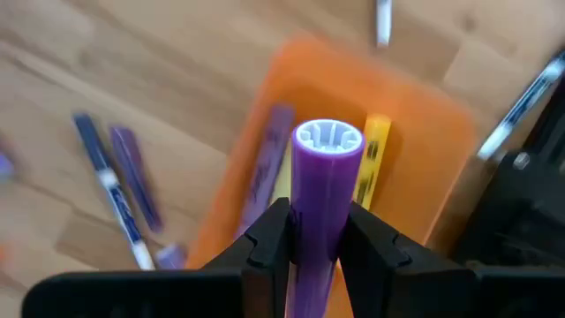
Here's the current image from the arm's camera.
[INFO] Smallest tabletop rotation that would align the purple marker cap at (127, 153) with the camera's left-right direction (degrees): 76
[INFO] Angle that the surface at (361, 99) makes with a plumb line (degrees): 90
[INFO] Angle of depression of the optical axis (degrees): 84
